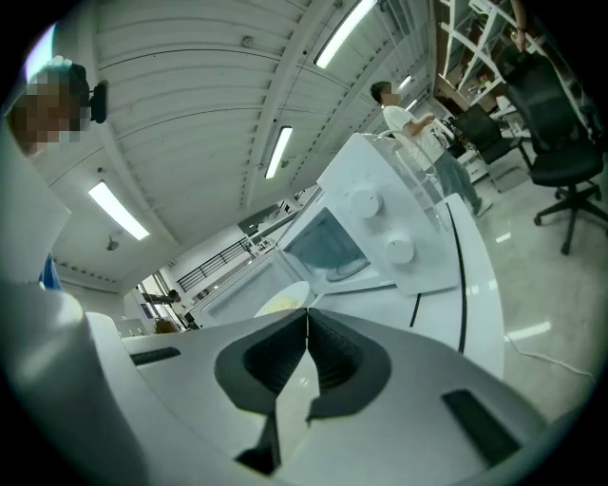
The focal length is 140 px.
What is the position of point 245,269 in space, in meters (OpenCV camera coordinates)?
(-0.184, 0.093, 0.425)

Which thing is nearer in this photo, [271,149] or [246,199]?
[271,149]

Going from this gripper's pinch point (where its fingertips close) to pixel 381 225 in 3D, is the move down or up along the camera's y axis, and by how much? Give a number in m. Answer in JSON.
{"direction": "up", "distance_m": 0.070}

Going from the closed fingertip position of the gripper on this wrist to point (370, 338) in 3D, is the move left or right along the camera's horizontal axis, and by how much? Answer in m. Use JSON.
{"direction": "right", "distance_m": 0.040}

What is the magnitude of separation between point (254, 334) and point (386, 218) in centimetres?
17.3

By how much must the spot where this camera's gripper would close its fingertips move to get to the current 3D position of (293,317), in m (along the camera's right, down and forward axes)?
(0.000, -0.001, -0.018)

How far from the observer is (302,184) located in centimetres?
432.0

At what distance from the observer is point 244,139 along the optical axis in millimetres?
1907

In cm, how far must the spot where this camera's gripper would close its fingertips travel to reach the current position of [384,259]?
15.0

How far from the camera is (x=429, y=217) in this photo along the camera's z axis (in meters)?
0.128

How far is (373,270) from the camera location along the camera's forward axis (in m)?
0.280

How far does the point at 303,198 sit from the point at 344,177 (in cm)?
418.2

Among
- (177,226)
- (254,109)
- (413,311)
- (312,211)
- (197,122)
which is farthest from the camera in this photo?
(177,226)

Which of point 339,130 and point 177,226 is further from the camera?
point 339,130

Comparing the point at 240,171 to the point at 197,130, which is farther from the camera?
the point at 240,171

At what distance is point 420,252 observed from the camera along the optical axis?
5.90 inches

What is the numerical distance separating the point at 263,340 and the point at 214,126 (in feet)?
7.534

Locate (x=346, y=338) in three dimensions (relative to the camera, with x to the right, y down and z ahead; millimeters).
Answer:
(22, 51, 64)

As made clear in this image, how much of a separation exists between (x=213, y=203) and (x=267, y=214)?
1560 mm

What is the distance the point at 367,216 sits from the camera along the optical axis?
0.161m

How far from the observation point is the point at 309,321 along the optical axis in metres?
0.096

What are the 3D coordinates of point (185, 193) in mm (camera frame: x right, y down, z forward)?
(-1968, -768, 1923)

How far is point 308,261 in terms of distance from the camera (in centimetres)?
51.9

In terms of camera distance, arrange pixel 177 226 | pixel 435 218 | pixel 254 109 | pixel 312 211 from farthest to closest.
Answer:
1. pixel 177 226
2. pixel 254 109
3. pixel 312 211
4. pixel 435 218

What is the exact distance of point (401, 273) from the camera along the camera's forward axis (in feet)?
0.603

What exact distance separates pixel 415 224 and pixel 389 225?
0.031 metres

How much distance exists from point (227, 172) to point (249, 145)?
0.619m
